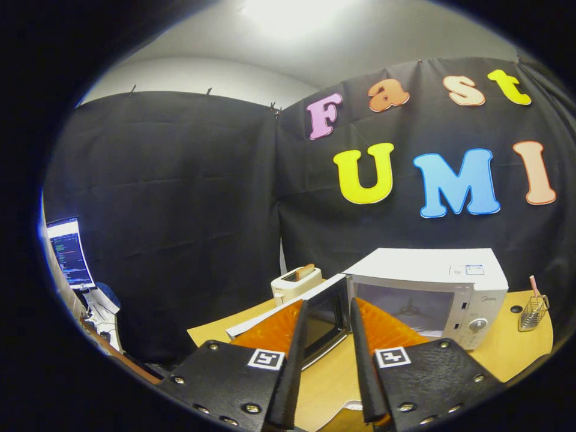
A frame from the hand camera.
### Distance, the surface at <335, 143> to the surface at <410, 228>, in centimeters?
Roughly 65.1 cm in a straight line.

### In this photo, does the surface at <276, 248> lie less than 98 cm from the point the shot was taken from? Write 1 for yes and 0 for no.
0

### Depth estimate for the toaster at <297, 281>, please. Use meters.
The depth is 0.662 m.

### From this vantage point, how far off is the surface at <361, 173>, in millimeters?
About 883 mm from the camera.

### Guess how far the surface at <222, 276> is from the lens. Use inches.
40.9 in from the camera.

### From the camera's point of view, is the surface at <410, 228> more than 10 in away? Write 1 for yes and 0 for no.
1

